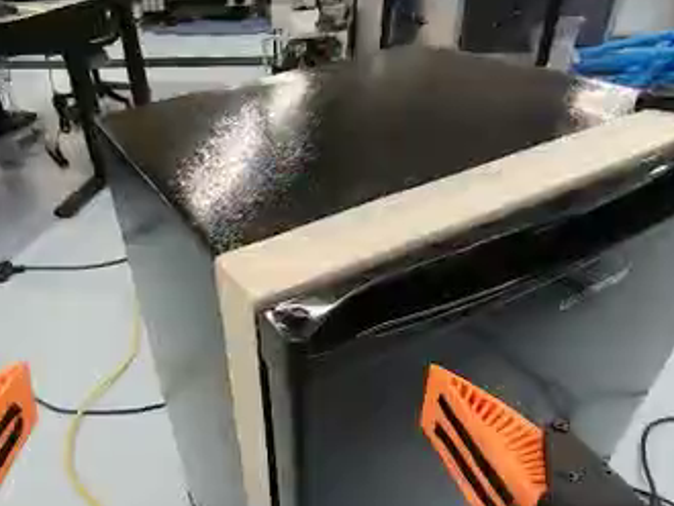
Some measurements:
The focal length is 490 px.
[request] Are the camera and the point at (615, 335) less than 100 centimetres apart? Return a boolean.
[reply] True
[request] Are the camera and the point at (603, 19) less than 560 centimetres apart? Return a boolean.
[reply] True
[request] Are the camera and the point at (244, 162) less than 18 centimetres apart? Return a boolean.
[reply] False
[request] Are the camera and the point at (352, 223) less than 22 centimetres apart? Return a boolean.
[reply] False
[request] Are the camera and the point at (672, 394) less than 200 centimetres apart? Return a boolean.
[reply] True
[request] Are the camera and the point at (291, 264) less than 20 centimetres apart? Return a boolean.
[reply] False
